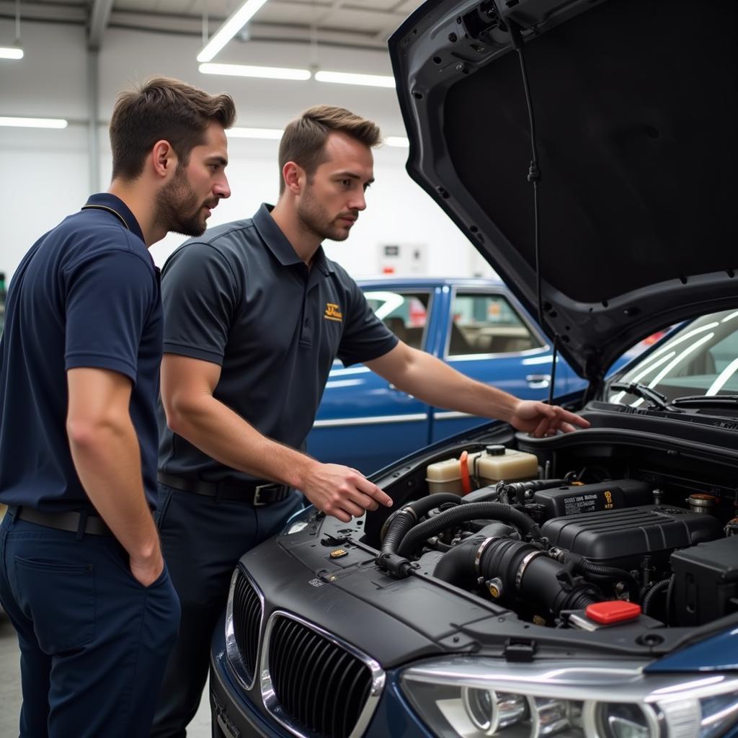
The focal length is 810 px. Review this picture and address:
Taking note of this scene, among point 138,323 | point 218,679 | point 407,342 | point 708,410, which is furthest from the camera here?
point 407,342

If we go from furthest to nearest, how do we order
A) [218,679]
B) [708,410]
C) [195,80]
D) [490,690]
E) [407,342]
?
[195,80]
[407,342]
[708,410]
[218,679]
[490,690]

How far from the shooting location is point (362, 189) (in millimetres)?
2520

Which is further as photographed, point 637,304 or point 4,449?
point 637,304

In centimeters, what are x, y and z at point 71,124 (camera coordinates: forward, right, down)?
(1055, -386, -318)

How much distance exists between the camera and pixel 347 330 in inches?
109

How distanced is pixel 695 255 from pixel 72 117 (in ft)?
32.6

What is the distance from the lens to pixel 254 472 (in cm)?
208

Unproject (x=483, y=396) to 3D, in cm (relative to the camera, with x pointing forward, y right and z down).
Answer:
(275, 39, 9)

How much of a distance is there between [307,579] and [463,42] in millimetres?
1377

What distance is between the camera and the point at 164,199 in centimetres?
181

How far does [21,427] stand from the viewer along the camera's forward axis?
1.68 metres

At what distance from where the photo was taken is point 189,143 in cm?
182

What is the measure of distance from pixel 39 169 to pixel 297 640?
10.2 metres

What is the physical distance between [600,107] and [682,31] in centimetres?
33

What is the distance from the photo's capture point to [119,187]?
1.81m

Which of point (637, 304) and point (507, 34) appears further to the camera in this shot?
point (637, 304)

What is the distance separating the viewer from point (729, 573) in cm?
151

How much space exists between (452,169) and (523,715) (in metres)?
1.66

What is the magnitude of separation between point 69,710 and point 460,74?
5.89ft

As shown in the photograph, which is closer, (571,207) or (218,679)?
(218,679)

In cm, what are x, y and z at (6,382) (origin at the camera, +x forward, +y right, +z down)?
(169, -76, 3)

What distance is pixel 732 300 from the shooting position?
7.80 feet
